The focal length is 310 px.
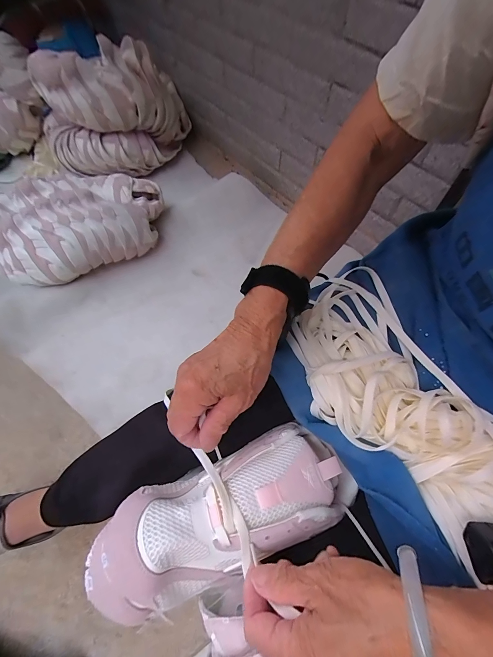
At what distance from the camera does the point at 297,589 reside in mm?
193

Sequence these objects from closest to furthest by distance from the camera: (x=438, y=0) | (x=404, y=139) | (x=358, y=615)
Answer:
1. (x=358, y=615)
2. (x=438, y=0)
3. (x=404, y=139)

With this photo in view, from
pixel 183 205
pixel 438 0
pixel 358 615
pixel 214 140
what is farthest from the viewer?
pixel 214 140

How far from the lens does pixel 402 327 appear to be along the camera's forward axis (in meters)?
0.31

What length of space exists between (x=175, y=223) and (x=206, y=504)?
824 mm

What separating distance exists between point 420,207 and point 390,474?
568 millimetres

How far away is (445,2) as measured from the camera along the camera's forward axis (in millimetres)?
190

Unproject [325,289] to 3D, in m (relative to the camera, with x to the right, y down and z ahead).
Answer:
(0.092, -0.046, 0.359)

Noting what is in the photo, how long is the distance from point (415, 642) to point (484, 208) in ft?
0.92

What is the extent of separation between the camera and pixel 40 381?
0.70 m

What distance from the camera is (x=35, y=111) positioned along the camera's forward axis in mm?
1039

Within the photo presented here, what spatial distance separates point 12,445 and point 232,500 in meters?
0.63

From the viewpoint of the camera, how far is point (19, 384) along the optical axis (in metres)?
0.70

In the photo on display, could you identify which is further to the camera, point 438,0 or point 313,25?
point 313,25

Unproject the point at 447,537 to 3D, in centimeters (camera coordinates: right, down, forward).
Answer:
(15.8, 16.4, 24.1)

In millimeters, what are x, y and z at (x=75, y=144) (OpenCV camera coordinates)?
(-546, -589, 979)

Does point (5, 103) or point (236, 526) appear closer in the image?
point (236, 526)

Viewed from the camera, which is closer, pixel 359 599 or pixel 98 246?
pixel 359 599

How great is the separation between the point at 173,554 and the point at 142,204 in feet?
2.60

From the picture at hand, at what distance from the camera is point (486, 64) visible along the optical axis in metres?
0.20

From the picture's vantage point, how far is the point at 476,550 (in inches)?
8.40

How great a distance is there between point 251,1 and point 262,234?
0.49 metres

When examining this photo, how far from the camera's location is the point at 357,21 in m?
0.54
